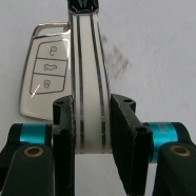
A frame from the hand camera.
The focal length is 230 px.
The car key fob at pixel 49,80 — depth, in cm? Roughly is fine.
Maybe 18 cm.
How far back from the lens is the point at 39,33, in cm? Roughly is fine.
That's 21 cm.
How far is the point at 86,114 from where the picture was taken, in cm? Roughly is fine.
That's 9 cm.
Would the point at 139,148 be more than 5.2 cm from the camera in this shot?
Yes
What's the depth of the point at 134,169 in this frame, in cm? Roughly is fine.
8 cm from the camera.
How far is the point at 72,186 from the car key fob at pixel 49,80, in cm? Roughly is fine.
About 12 cm apart.
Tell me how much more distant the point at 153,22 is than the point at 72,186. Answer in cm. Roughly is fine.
It's 15 cm deeper.
